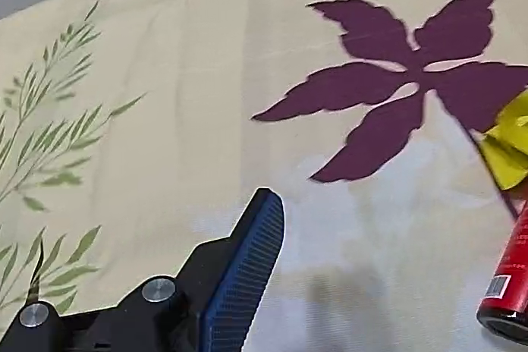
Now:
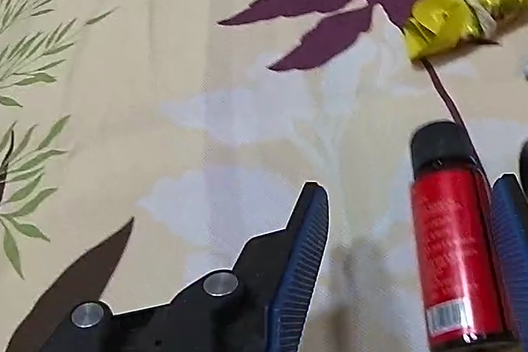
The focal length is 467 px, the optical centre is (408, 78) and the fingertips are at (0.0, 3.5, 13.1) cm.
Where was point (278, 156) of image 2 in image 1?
[325, 285]
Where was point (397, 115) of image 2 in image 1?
[460, 233]
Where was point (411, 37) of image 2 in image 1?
[494, 154]
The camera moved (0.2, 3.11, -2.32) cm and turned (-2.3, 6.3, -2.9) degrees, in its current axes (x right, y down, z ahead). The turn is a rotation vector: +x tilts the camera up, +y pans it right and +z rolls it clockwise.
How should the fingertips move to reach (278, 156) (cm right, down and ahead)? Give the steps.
Same point in image 1: (325, 285)
Lens distortion: too large to triangulate
Depth ≈ 15.6 cm
Right of the camera ≈ -4.5 cm
Down from the camera ≈ 2.7 cm
Offset = (right, down, depth) − fingertips = (-4.5, 2.7, 15.6) − (0.0, 3.5, 13.1) = (-4.5, -0.8, 2.5) cm
If I closed now, would that point be between the fingertips? no
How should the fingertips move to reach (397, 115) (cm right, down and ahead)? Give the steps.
Same point in image 1: (460, 233)
Lens distortion: small
With the camera's turn undone = (460, 233) rotated by (2.3, -6.3, 2.9) degrees = (401, 213)
Parallax in y = 213 − 115 = 98 px
Pixels from centre = 213 − 78 = 135 px
Depth = (focal length × move down − pixels from centre × move ahead) ÷ parallax = (467 × 3.11 − 135 × (-2.32)) ÷ 98 = (1452.37 − (-313.2)) ÷ 98 = 1765.57 ÷ 98 = 18.0 cm
Right of the camera = (x − centre x) × depth ÷ focal length = (397 − 408) × 18.0 ÷ 467 = -0.4 cm
Down from the camera = (y − centre y) × depth ÷ focal length = (115 − 78) × 18.0 ÷ 467 = 1.4 cm
Offset = (right, down, depth) − fingertips = (-0.4, 1.4, 18.0) − (0.0, 3.5, 13.1) = (-0.4, -2.1, 4.9) cm
If I closed now, would that point be between the fingertips? no
